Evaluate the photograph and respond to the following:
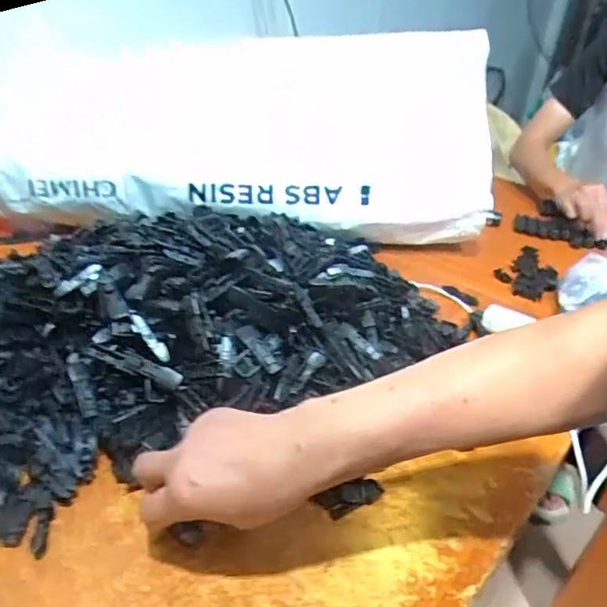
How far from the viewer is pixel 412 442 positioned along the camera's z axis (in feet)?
1.089

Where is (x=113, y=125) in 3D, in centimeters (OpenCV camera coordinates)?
(-27.7, -25.9, 79.0)

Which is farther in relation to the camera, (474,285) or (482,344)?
(474,285)

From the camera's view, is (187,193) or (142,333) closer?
(142,333)

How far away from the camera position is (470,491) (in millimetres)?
459

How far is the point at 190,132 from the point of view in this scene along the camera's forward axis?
2.526 feet

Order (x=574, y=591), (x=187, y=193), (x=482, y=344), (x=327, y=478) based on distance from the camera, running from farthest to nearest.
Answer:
(x=574, y=591) > (x=187, y=193) > (x=482, y=344) > (x=327, y=478)

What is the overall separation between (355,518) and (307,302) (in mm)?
210

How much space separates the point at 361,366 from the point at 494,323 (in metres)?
0.232

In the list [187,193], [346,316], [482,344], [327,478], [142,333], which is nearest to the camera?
[327,478]

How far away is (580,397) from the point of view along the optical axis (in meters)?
0.327

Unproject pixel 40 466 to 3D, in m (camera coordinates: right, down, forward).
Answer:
(-0.212, 0.131, 0.427)

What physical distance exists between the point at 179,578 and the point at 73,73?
628 millimetres

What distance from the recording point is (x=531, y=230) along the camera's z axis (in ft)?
3.090

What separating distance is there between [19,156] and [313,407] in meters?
0.839

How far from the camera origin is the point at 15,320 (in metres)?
0.487

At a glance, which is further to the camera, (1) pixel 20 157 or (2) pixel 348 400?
(1) pixel 20 157

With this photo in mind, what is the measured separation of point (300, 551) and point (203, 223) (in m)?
0.346

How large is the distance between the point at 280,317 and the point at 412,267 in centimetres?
38.0

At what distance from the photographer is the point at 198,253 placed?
0.538m

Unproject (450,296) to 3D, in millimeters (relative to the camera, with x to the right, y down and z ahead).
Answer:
(194, -9, 716)

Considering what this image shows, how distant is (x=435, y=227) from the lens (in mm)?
816

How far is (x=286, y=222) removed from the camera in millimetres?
654
